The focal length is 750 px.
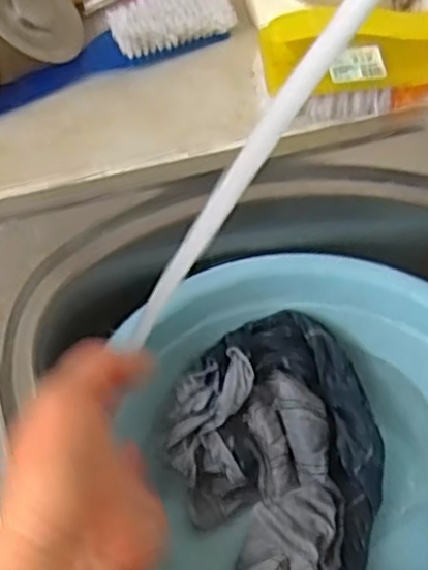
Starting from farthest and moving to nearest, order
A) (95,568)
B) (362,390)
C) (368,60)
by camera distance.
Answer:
(362,390)
(368,60)
(95,568)

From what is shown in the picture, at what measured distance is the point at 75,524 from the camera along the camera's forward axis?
25.9cm

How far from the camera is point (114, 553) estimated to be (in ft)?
0.87

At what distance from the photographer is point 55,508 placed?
0.849 feet

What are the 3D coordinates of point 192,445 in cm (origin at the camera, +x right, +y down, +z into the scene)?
(-1.7, 13.0, 59.2)

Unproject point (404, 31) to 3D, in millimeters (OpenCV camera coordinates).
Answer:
(133, -176, 551)

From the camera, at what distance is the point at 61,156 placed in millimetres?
552

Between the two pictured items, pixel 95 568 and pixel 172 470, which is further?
pixel 172 470

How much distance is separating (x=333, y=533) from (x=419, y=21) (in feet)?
1.23

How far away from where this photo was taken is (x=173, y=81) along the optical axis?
1.927ft

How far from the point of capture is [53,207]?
0.53 m

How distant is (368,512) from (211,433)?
0.455 feet

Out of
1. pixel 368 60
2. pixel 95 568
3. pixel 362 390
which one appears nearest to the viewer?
pixel 95 568

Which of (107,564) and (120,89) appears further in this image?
(120,89)

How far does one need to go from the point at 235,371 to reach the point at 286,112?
0.27 metres

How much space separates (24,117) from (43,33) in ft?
0.20

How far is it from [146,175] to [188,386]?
0.582 ft

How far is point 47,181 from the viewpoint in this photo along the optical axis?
0.54 metres

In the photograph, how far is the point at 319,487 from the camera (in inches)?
22.37

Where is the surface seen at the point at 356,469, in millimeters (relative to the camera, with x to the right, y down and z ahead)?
(113, 147, 584)

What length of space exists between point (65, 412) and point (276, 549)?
0.31 m

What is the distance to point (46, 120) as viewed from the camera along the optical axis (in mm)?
562
